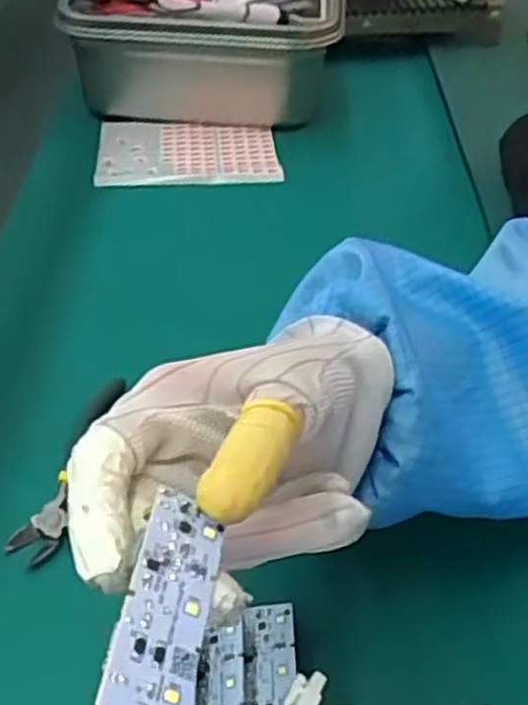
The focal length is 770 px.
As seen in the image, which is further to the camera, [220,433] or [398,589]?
[398,589]

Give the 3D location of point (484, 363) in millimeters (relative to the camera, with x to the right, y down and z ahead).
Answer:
(100, 7, 356)

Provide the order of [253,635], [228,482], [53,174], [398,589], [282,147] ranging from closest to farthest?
[228,482]
[253,635]
[398,589]
[53,174]
[282,147]

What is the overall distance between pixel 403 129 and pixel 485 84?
10.9 cm

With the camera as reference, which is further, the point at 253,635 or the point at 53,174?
the point at 53,174

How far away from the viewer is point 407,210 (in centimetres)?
72.9

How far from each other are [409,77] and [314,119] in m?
0.151

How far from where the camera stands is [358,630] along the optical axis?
0.341m

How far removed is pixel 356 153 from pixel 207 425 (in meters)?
0.515

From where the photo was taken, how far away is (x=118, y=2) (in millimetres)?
701

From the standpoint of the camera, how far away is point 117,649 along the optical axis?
0.595ft

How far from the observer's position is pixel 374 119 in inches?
29.15

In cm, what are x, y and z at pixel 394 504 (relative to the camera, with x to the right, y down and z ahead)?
(5.1, 6.1, 30.1)

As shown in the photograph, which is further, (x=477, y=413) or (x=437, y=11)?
(x=437, y=11)

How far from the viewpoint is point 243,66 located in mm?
684

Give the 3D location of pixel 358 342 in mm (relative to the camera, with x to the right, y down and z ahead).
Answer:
(34, -2, 283)

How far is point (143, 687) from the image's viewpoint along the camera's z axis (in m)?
0.179

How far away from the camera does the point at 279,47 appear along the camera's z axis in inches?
26.09

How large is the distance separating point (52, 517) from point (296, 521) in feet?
0.566

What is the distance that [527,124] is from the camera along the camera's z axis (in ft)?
2.040

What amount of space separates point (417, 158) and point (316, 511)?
53.9cm

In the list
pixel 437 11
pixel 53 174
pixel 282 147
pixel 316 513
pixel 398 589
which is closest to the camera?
pixel 316 513

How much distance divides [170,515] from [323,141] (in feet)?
1.837
